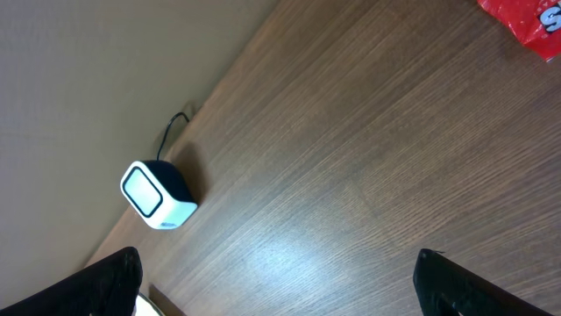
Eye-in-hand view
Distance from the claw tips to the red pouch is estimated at 326 millimeters.
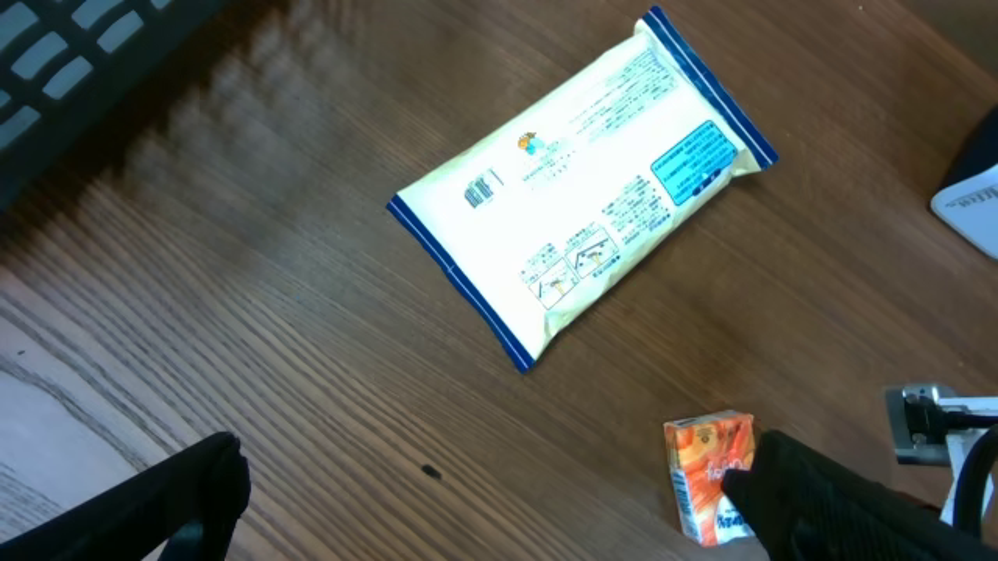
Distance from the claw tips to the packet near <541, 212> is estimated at 246 millimeters.
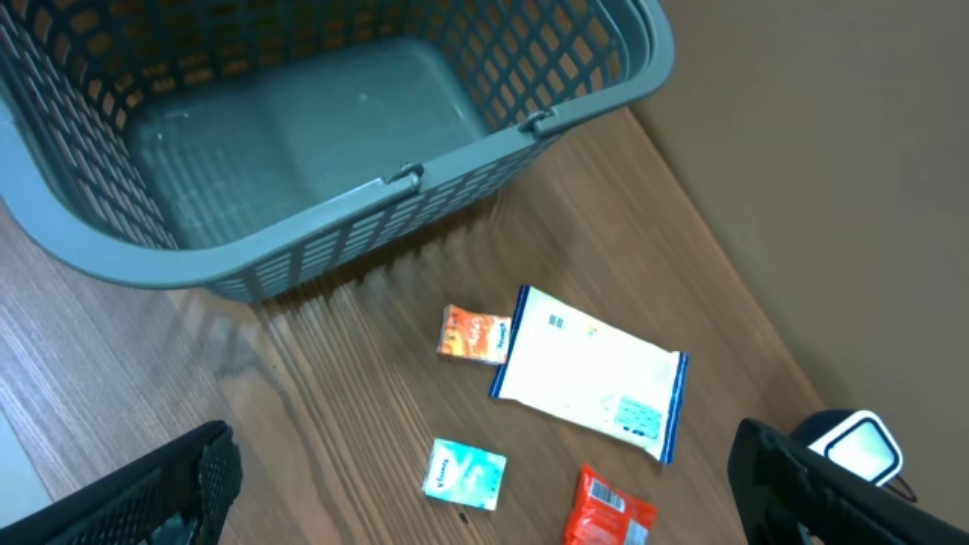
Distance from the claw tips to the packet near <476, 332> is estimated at 437 millimeters.
